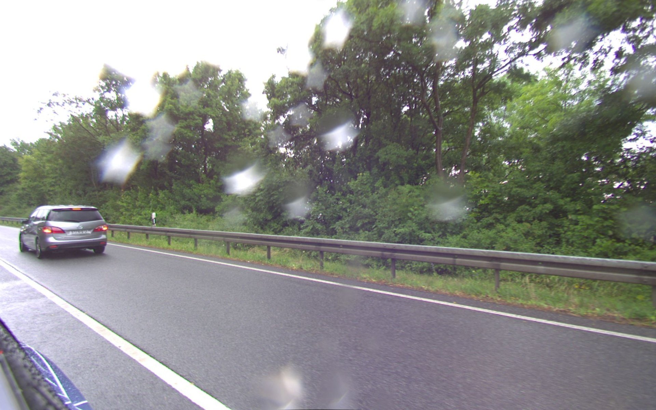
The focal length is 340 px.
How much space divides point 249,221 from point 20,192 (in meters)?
46.3

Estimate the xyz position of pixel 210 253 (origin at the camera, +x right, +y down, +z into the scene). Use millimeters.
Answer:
(-3669, 1583, 11155)

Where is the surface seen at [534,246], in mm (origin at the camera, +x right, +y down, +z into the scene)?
(4531, 887, 7295)

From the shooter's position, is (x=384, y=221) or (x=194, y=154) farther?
(x=194, y=154)

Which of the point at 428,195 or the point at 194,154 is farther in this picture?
the point at 194,154

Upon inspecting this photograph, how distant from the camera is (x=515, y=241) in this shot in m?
7.32

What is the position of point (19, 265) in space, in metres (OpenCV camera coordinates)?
(-8.08, 1.61, 9.09)

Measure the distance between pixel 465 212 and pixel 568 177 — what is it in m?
2.73

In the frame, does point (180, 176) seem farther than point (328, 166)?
Yes

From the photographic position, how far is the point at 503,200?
8833 millimetres

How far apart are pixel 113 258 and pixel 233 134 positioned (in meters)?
10.9

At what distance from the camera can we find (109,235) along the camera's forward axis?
32.8ft

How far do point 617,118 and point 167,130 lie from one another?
61.3 ft

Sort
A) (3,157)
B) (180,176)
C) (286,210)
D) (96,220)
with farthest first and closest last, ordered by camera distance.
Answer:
1. (3,157)
2. (180,176)
3. (286,210)
4. (96,220)

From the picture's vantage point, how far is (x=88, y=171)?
29.5 metres

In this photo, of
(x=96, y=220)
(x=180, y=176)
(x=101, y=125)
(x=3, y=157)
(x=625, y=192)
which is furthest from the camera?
(x=3, y=157)

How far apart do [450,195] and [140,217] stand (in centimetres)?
1820

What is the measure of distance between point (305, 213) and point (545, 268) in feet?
34.8

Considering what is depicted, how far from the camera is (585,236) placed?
7.07 m

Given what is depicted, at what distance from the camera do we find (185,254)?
1106 cm

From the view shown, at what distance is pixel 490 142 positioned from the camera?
12095 mm

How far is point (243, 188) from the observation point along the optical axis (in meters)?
17.2

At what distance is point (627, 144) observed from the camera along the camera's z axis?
7.24m
